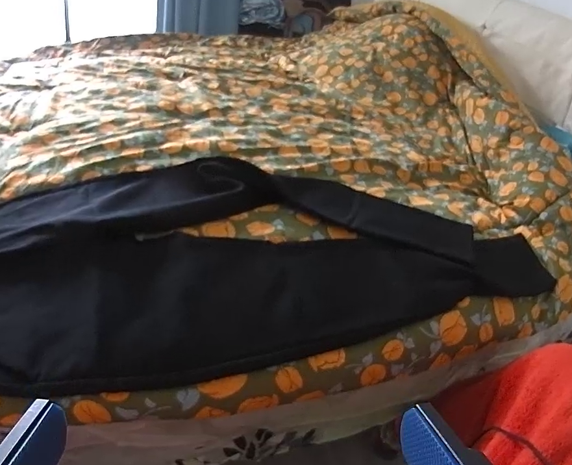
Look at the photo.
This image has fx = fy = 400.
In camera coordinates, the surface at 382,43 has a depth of 128.8 cm.
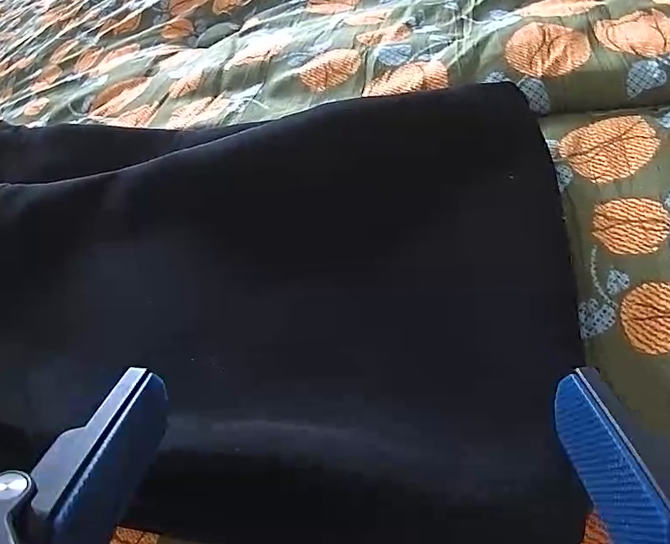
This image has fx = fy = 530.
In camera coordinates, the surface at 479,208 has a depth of 18.1 cm.
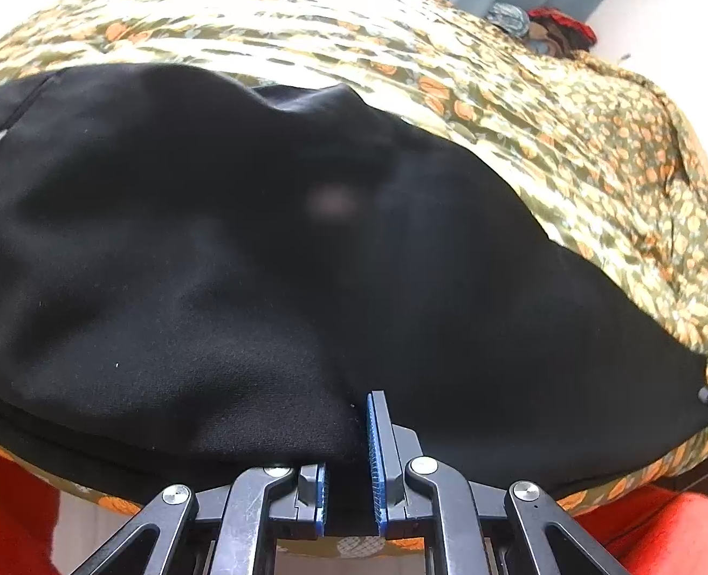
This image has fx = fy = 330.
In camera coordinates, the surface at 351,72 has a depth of 29.0 cm.
